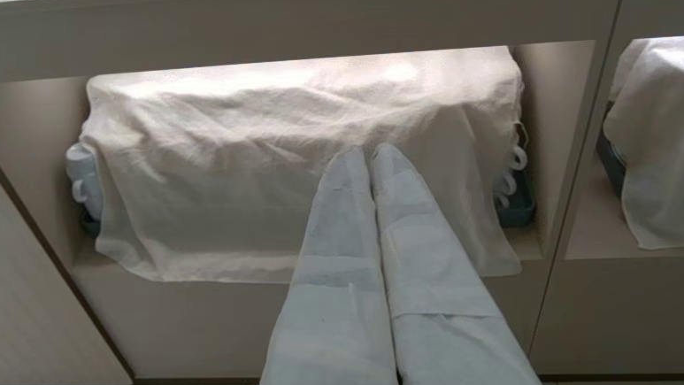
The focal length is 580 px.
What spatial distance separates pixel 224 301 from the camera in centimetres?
102.0

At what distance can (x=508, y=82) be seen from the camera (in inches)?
36.06

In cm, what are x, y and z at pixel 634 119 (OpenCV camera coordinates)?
(46.8, -11.6, 93.9)

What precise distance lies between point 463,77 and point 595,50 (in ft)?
0.901

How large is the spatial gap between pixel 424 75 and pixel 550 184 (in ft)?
0.859

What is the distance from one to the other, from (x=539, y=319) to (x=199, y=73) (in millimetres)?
743

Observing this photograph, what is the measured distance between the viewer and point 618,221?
38.55 inches

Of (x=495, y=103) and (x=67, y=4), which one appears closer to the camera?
(x=67, y=4)

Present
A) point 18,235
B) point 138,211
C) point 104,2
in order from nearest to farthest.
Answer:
point 104,2
point 18,235
point 138,211

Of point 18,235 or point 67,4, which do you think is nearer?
point 67,4

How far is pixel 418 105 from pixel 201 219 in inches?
16.27

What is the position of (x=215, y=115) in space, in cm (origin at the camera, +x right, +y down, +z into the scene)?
(-21.5, -13.0, 96.9)

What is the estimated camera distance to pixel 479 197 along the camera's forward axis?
91.6 cm

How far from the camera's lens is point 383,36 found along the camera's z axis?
25.92 inches

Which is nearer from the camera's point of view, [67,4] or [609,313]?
[67,4]

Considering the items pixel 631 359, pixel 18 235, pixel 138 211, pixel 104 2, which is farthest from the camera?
pixel 631 359

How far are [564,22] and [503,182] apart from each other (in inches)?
13.62

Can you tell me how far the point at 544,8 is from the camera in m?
0.634

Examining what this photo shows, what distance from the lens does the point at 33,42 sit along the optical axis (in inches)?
26.39

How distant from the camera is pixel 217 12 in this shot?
63.7cm

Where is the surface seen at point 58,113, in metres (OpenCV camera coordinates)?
(-0.477, -0.132, 0.951)

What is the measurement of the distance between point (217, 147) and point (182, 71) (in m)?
0.171

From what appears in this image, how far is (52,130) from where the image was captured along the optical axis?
3.063 feet
